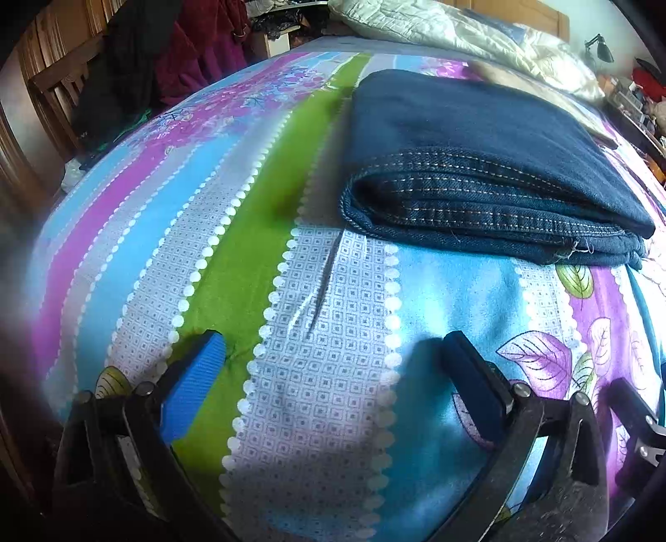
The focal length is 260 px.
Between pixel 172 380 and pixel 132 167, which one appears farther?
pixel 132 167

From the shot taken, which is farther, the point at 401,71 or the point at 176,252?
the point at 401,71

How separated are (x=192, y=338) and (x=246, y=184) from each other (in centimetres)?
10.9

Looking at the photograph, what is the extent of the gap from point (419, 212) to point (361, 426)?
0.100 metres

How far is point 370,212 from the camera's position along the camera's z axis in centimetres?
12.9

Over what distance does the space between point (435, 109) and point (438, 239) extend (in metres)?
0.143

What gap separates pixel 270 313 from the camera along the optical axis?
4.27 inches

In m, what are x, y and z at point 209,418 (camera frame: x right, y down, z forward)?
(-0.047, 0.060, 0.080)

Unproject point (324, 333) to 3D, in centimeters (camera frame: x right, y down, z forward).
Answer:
(-0.2, 2.7, 10.2)

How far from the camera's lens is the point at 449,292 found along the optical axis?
110 millimetres

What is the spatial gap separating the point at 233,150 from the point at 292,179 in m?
0.080

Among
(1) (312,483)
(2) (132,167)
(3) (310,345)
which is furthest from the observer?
(2) (132,167)

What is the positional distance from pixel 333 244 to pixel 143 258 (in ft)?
0.388

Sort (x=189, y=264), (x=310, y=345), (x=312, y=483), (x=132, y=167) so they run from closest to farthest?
(x=312, y=483) → (x=310, y=345) → (x=189, y=264) → (x=132, y=167)

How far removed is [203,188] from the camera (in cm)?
16.7

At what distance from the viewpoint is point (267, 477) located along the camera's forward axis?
0.218 ft

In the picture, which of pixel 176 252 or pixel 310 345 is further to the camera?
pixel 176 252

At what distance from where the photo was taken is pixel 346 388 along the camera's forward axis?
0.088 m

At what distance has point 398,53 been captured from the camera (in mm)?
502

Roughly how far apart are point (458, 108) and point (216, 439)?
28.8 cm

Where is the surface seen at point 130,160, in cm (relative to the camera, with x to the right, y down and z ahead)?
(-24.4, -13.0, 22.4)

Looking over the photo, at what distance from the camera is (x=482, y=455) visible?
0.063 meters

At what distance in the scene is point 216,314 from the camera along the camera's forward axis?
10.9cm
